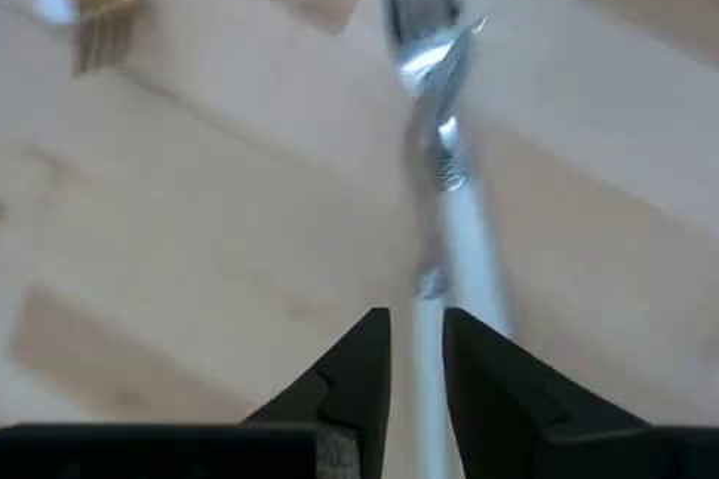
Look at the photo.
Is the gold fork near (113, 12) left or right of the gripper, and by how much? Around 104 mm left.
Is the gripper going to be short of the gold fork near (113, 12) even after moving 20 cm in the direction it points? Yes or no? No.
